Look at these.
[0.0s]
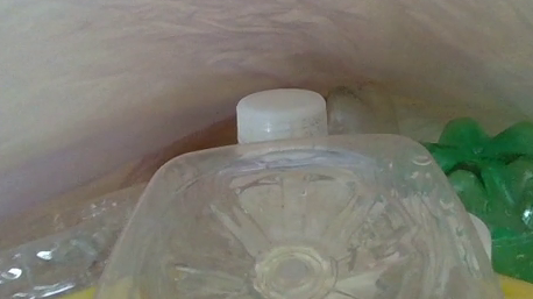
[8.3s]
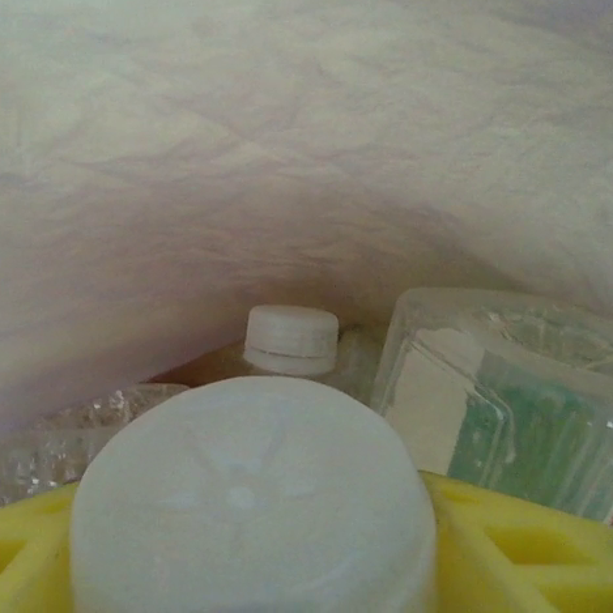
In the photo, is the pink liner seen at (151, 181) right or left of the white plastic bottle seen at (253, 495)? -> left
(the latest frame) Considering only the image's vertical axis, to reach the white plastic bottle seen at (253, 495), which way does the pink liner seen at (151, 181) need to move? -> down
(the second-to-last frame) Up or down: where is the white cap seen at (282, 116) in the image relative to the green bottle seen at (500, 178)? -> up
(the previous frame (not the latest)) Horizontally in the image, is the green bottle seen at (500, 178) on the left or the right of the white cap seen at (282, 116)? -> right
